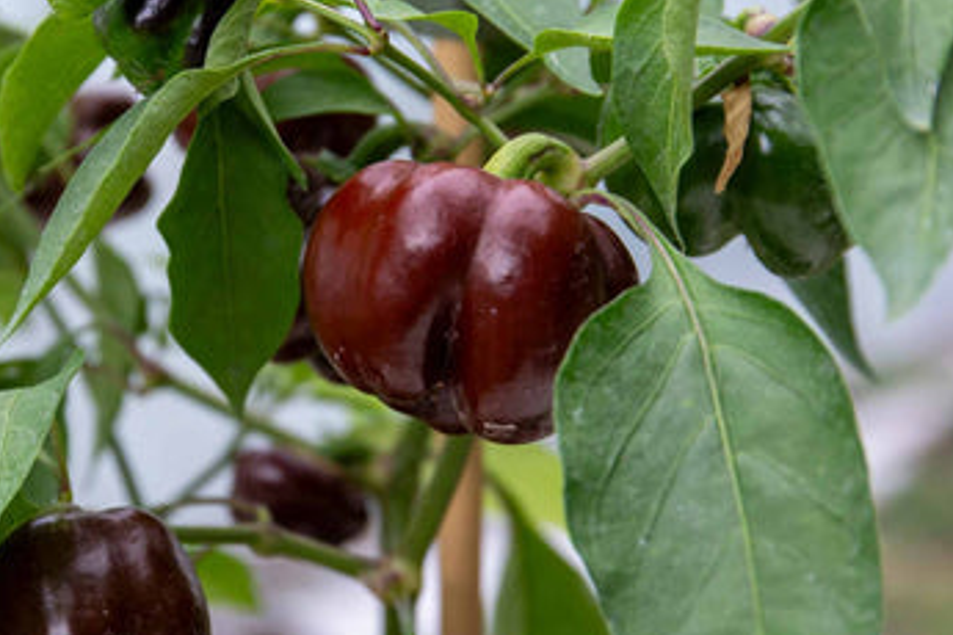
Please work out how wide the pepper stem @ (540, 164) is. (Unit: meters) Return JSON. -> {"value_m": 0.006}
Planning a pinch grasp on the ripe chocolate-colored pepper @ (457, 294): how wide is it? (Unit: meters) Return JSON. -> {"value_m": 0.039}
